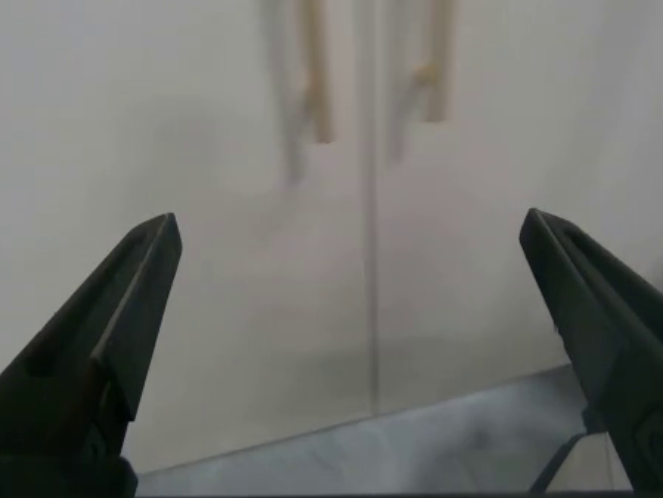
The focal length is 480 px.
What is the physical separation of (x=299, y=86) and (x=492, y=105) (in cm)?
12.1

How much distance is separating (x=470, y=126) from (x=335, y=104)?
8.9 centimetres

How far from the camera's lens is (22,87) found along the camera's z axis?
9.17 inches

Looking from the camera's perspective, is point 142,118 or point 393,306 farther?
point 393,306

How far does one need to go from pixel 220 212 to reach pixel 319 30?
4.81 inches

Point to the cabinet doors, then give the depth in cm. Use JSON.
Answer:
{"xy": [362, 198], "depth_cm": 31.6}

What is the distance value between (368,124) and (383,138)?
14mm

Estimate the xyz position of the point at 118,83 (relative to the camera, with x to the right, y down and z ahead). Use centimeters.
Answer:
(-10.8, -8.4, 24.0)

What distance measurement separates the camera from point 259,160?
11.11 inches

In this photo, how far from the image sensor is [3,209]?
271mm

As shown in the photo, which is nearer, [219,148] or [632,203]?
[219,148]

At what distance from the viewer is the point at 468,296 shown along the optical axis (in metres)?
0.40

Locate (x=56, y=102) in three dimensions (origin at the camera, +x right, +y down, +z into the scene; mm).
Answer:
(-141, -75, 240)

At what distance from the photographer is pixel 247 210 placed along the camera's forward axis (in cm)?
30.2

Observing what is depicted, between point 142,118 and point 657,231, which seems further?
point 657,231

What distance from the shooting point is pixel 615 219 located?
1.259 ft

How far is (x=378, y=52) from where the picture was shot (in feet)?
0.84

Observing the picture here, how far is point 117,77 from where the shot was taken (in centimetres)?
23.8
